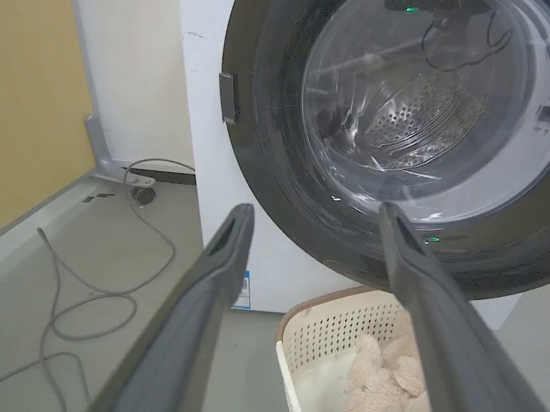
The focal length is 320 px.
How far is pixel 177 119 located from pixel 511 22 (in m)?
0.917

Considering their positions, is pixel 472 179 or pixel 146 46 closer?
pixel 472 179

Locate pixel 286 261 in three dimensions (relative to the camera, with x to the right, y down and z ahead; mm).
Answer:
(22, 102, 586)

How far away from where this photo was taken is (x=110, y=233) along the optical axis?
37.48 inches

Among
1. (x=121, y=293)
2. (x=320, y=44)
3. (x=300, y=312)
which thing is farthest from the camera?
(x=121, y=293)

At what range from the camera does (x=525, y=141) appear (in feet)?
1.338

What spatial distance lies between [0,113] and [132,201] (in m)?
0.405

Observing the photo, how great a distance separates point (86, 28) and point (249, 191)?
31.09 inches

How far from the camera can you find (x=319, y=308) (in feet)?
1.781

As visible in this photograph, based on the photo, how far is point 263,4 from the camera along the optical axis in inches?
13.51

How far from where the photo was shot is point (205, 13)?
0.386 m

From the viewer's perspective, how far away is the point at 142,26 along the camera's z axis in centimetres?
89.0

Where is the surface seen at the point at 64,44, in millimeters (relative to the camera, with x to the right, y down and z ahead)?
(-559, -430, 885)

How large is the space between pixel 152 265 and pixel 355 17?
0.725 meters

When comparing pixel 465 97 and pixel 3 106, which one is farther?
pixel 3 106

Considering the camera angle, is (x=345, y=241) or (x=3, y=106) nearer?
(x=345, y=241)

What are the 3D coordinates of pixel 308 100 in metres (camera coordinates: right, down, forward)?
(0.047, -0.150, 0.441)

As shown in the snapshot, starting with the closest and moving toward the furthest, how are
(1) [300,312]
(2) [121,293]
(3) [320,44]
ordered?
(3) [320,44] → (1) [300,312] → (2) [121,293]

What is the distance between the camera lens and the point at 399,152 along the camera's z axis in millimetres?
493

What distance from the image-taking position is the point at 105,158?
3.640 ft

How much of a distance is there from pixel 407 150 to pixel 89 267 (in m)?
0.791

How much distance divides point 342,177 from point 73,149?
866mm

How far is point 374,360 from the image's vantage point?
477mm
